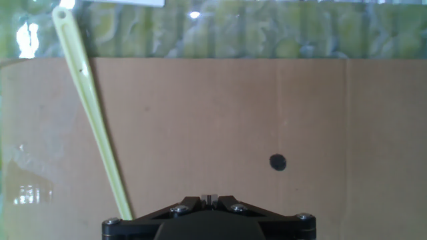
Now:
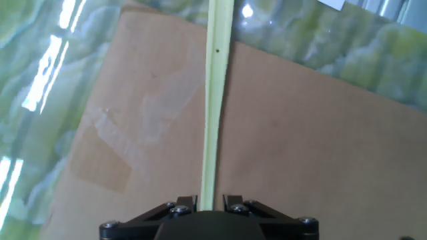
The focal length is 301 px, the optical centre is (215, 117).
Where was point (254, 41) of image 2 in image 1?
[109, 52]
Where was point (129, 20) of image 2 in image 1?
[8, 72]
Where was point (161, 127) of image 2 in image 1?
[62, 143]
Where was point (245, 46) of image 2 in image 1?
[101, 59]
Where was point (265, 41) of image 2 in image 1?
[118, 49]
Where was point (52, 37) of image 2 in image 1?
out of view
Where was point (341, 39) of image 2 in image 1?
[174, 26]
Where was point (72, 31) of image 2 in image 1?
out of view
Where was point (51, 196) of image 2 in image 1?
[4, 223]
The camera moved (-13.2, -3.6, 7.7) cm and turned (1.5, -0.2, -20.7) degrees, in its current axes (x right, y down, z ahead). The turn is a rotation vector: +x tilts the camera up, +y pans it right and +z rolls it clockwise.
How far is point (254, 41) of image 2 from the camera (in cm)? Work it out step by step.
Match in image 1: (109, 52)
Lens distortion: small
Without the rotation = (109, 52) rotated by (-1.5, 0.2, 20.7) degrees = (139, 27)
Parallax in x = 139 − 254 = -115 px
Pixels from centre = 139 − 215 = -76 px
Depth = (focal length × move right − pixels from centre × move ahead) / parallax = (301 × (-13.2) − (-76) × 7.7) / (-115) = (-3973.2 − (-585.2)) / (-115) = -3388 / (-115) = 29.5 cm
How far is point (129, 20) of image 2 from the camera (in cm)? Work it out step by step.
Match in image 1: (8, 72)
Lens distortion: small
Without the rotation = (8, 72) rotated by (-1.5, 0.2, 20.7) degrees = (38, 11)
Parallax in x = 38 − 129 = -91 px
Pixels from centre = 38 − 215 = -177 px
Depth = (focal length × move right − pixels from centre × move ahead) / parallax = (301 × (-13.2) − (-177) × 7.7) / (-91) = (-3973.2 − (-1362.9)) / (-91) = -2610.3 / (-91) = 28.7 cm
